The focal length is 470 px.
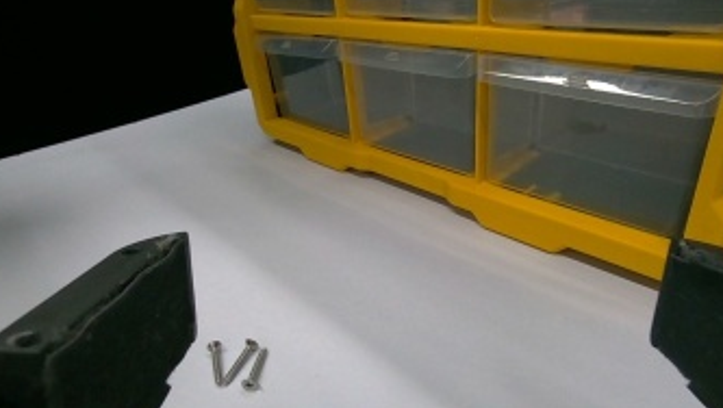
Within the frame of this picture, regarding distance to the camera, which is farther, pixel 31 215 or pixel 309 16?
pixel 31 215

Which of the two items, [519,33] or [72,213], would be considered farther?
[72,213]

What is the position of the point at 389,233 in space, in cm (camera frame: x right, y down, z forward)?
(1.9, 1.9, 30.7)

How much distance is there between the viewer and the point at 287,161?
0.434 metres

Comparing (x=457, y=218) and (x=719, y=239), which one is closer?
(x=719, y=239)

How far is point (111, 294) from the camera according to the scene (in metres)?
0.068

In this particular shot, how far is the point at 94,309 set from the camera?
0.065 meters

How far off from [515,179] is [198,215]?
0.759 ft

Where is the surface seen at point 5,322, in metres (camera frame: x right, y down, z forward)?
(-0.202, 0.067, 0.271)

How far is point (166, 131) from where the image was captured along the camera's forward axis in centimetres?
56.0

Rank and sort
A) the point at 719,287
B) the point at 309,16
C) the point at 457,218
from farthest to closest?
the point at 309,16, the point at 457,218, the point at 719,287

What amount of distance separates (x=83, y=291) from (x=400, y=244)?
235 mm

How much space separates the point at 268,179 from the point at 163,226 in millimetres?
94

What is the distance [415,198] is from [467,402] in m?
0.177

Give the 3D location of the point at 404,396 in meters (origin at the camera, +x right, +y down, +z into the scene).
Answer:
(0.018, 0.080, 0.195)

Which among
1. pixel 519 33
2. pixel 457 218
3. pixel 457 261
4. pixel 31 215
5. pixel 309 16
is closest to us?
pixel 519 33

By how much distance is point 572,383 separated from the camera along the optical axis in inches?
7.46

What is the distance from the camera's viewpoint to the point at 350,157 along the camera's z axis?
15.03 inches

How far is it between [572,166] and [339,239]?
0.146 m

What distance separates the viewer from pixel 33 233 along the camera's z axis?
14.49 inches

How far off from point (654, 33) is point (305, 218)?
233 millimetres

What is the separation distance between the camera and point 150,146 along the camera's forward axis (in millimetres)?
520

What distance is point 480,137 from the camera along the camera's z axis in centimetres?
28.6
